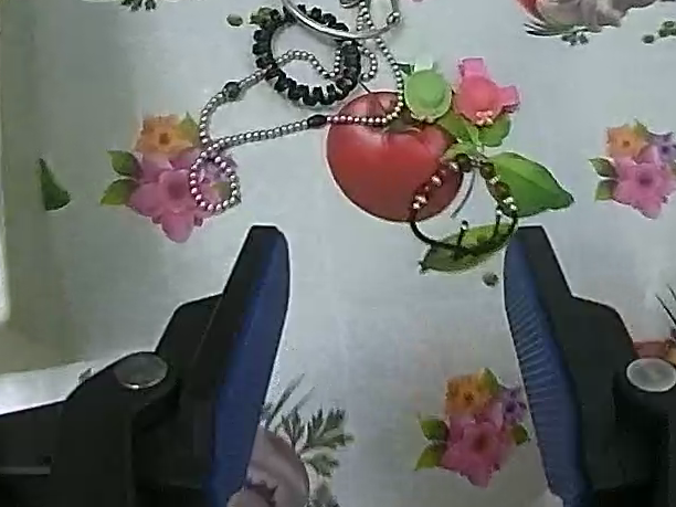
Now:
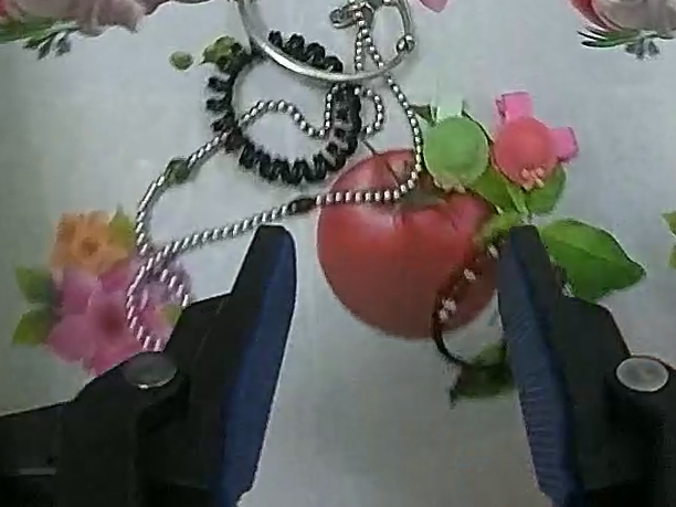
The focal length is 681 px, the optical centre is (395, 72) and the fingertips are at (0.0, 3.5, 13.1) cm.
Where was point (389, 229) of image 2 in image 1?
[378, 144]
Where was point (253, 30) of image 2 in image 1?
[286, 2]
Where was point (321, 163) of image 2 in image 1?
[332, 91]
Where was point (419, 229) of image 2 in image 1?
[400, 146]
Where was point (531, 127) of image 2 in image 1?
[484, 83]
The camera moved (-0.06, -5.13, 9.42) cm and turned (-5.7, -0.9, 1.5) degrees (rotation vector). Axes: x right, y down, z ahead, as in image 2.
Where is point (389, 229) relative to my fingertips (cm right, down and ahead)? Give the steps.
In image 1: (378, 144)
Lens distortion: small
Corrected for the turn = (378, 144) rotated by (5.7, 0.9, -1.5) degrees = (390, 76)
Disparity in y = 76 - 229 = -153 px
Pixels from centre = 76 - 72 = 4 px
Depth = (focal length · move down - pixels from centre · move ahead) / disparity = (681 · (-5.13) - 4 · 9.42) / (-153) = (-3493.53 - 37.68) / (-153) = -3531.21 / (-153) = 23.1 cm
Right of the camera = (x - centre x) · depth / focal length = (389 - 395) · 23.1 / 681 = -0.2 cm
Down from the camera = (y - centre y) · depth / focal length = (229 - 72) · 23.1 / 681 = 5.3 cm
Offset = (right, down, depth) - fingertips = (-0.2, 5.3, 23.1) - (0.0, 3.5, 13.1) = (-0.2, 1.8, 10.0) cm
Is that point where the fingertips would close? no
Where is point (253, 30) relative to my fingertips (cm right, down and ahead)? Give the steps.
In image 1: (286, 2)
Lens distortion: small
Corrected for the turn = (286, 2) rotated by (5.7, 0.9, -1.5) degrees = (293, -64)
Disparity in y = -64 - 30 = -94 px
Pixels from centre = -64 - 72 = -136 px
Depth = (focal length · move down - pixels from centre · move ahead) / disparity = (681 · (-5.13) - (-136) · 9.42) / (-94) = (-3493.53 - (-1281.12)) / (-94) = -2212.41 / (-94) = 23.5 cm
Right of the camera = (x - centre x) · depth / focal length = (253 - 395) · 23.5 / 681 = -4.9 cm
Down from the camera = (y - centre y) · depth / focal length = (30 - 72) · 23.5 / 681 = -1.4 cm
Offset = (right, down, depth) - fingertips = (-4.9, -1.4, 23.5) - (0.0, 3.5, 13.1) = (-4.9, -4.9, 10.4) cm
Is that point where the fingertips would close? no
